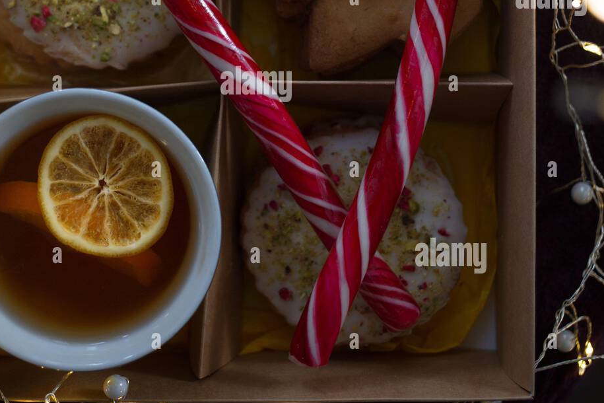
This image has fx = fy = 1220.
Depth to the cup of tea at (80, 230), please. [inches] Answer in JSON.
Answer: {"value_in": 16.6}
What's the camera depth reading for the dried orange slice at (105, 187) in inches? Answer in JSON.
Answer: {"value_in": 16.8}
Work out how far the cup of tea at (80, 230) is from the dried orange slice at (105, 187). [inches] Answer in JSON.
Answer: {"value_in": 0.7}
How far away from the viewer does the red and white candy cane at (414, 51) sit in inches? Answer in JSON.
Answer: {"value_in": 16.9}
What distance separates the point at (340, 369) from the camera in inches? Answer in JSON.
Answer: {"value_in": 17.8}
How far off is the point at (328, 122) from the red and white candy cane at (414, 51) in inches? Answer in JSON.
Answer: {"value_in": 2.6}
